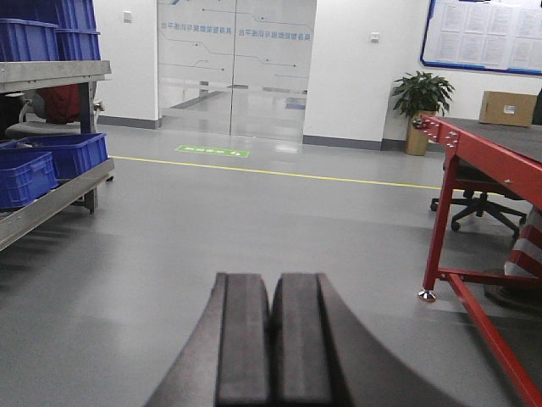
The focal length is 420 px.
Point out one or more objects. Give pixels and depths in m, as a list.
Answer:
- tan package [508, 109]: 2.004 m
- red counter [478, 144]: 1.566 m

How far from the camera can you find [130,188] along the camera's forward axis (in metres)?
3.050

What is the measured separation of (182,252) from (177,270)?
0.189 m

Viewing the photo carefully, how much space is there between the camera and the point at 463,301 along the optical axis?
171.0 cm

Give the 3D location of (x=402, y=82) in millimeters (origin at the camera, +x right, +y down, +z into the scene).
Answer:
(1545, -1267, 4955)

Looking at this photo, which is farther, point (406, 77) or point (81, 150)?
point (406, 77)

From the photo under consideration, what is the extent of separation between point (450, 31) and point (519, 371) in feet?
14.646

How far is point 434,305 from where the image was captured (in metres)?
1.873

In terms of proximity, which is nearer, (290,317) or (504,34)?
(290,317)

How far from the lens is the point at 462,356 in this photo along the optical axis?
1.565 meters

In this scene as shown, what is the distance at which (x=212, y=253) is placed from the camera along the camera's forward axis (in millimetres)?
2174

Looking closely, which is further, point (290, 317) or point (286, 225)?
point (286, 225)

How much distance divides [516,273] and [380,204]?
49.27 inches

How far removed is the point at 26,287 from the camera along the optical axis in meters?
1.760

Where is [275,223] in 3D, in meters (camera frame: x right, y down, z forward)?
(0.025, 0.210, 2.620)

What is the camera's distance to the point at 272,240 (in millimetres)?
2387

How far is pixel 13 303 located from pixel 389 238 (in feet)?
6.418

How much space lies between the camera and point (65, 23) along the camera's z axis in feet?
6.225
